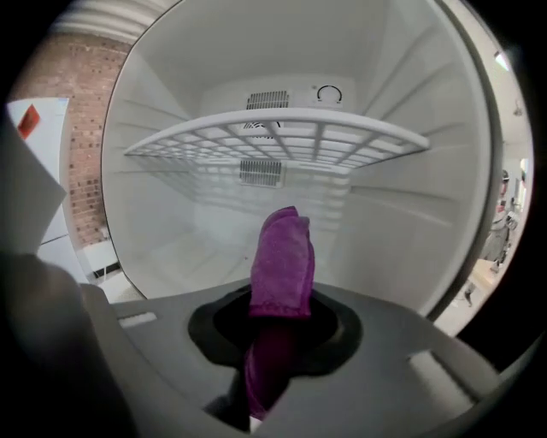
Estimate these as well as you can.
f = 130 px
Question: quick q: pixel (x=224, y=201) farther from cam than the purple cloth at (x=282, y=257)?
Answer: yes

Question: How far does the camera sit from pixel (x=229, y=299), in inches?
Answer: 2.7 in

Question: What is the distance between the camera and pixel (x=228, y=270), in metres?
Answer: 0.214 m

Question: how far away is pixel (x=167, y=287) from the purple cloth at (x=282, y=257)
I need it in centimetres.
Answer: 19.4 cm

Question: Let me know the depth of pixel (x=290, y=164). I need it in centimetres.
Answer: 23.1 cm

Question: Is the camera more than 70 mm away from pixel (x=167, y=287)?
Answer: yes

